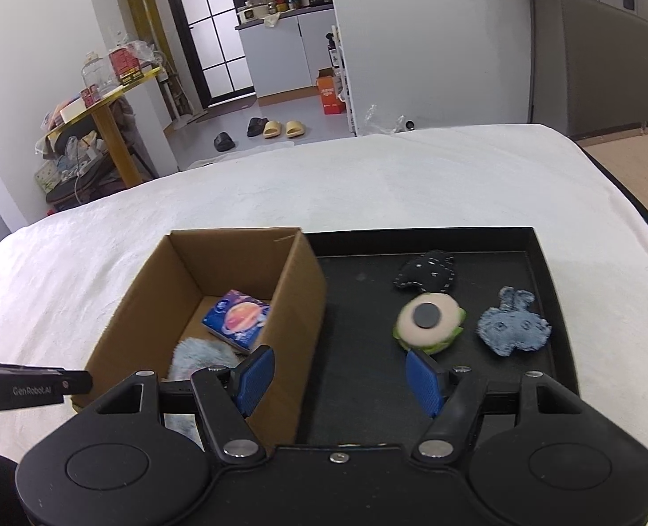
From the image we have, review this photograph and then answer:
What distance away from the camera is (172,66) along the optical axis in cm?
244.8

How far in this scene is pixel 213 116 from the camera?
2564 millimetres

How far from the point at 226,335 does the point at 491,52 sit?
154.0cm

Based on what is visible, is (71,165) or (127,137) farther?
(127,137)

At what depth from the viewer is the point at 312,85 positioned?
7.584ft

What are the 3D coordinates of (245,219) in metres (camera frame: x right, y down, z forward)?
(-0.116, -0.064, 0.477)

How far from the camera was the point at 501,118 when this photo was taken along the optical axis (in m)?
1.333

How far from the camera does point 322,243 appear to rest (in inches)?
13.89

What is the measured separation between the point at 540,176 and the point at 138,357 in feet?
1.800

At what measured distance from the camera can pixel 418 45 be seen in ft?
3.788

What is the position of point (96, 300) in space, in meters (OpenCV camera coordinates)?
(-0.353, 0.055, 0.425)

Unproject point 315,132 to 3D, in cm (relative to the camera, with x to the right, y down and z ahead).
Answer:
(-5.5, -74.1, 177.9)

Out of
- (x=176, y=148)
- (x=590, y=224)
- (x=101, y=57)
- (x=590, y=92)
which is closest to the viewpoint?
(x=590, y=224)

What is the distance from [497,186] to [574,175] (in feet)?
0.461

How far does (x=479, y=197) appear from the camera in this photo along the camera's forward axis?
401 millimetres

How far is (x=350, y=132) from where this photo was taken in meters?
1.679

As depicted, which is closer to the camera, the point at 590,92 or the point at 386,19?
the point at 590,92

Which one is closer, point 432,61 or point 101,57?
point 101,57

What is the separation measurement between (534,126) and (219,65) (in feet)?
9.577

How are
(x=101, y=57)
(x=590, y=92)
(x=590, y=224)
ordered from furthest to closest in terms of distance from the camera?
(x=101, y=57), (x=590, y=92), (x=590, y=224)

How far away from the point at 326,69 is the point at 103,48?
4.338 feet

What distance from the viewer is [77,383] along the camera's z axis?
0.598 feet

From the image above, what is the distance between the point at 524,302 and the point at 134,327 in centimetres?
34.5
